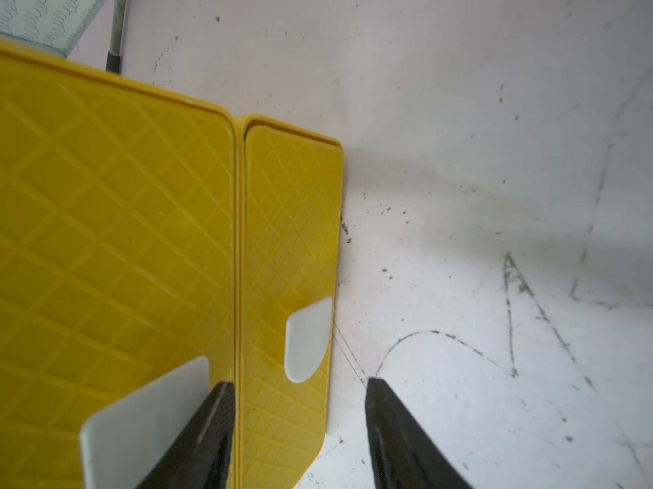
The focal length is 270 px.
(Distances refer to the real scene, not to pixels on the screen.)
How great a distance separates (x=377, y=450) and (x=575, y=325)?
0.09 meters

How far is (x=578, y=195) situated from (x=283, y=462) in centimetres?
17.6

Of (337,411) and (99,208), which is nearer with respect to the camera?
(99,208)

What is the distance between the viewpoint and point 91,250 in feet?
0.20

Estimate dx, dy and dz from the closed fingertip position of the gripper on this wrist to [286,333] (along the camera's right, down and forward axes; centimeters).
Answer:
(-1.0, -1.0, 3.4)

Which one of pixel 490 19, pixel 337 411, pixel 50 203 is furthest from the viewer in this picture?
pixel 337 411

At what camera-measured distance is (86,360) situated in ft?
0.21

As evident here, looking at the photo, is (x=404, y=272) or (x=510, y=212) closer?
(x=510, y=212)

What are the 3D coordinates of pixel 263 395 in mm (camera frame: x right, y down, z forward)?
(-30, 65, 125)

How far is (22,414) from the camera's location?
5.5 centimetres

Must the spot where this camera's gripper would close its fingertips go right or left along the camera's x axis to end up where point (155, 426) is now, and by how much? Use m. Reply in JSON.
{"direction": "left", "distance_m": 0.038}

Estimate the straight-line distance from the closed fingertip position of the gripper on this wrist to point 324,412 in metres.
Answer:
0.10

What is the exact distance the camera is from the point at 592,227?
110 mm

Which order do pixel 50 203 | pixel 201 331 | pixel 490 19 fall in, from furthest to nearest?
pixel 490 19 → pixel 201 331 → pixel 50 203

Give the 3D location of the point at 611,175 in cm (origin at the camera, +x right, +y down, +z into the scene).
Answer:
(9.8, -2.2, 10.6)

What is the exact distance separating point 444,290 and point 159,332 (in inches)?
4.84

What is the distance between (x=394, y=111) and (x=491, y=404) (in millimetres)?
137

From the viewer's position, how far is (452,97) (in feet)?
0.42

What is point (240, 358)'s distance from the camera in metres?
0.11

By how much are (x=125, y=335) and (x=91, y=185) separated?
39 mm

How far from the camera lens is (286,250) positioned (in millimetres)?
124

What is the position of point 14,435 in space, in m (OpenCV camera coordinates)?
(-0.070, 0.040, 0.055)

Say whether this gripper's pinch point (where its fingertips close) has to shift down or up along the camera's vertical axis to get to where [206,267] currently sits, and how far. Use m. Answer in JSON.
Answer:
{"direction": "up", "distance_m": 0.042}

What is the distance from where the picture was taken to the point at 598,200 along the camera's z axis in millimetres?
108

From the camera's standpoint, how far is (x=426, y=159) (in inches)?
5.37

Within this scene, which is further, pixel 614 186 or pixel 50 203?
pixel 614 186

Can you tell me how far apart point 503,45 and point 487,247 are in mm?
76
